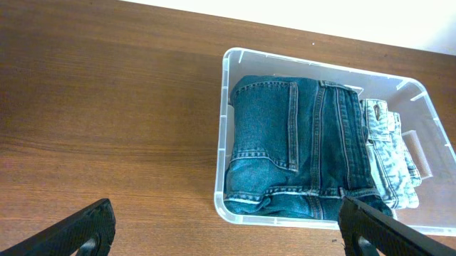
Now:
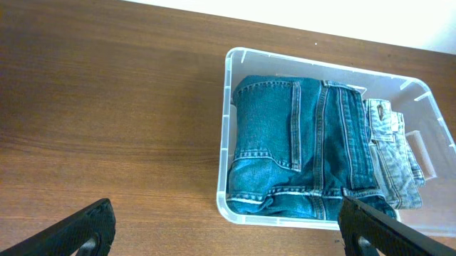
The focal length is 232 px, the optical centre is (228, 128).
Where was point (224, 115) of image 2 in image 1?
[222, 115]
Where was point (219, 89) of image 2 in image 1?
[217, 89]
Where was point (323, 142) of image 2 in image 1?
[320, 142]
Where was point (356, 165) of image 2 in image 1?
[353, 165]
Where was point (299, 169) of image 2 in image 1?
[296, 169]
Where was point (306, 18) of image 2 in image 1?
[303, 18]
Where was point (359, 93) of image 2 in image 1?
[356, 93]
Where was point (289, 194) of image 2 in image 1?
[286, 194]
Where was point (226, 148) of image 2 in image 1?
[223, 149]
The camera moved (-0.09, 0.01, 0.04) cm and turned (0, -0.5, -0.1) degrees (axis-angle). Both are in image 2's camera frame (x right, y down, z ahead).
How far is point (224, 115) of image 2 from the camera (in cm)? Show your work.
In image 1: (222, 115)
Lens distortion: small
Without the rotation = (222, 115) rotated by (0, 0.5, 0.1) degrees = (224, 115)
Disparity in x = 224 − 224 = 0 px, too small to triangulate
Depth ≈ 32.6 cm
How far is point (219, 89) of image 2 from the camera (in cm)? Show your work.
In image 1: (217, 89)
Lens distortion: small
Without the rotation = (217, 89) rotated by (0, 0.5, 0.1) degrees = (219, 89)
Disparity in x = 219 − 219 = 0 px, too small to triangulate
Depth ≈ 51.3 cm
